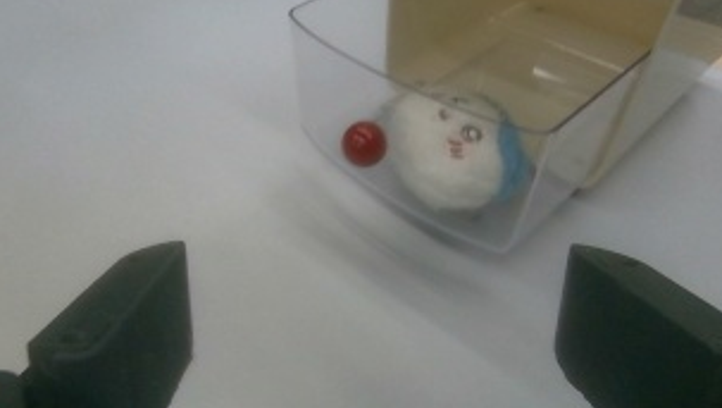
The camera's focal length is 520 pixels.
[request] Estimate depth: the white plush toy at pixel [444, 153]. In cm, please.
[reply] approx. 19.9 cm
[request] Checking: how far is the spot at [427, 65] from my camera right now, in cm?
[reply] approx. 30.5 cm
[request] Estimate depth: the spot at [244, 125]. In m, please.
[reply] approx. 0.298 m
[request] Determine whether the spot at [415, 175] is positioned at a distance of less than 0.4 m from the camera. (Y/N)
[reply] Y
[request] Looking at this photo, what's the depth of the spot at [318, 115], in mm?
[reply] approx. 230 mm
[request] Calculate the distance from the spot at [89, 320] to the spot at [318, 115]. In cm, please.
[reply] approx. 17.3 cm
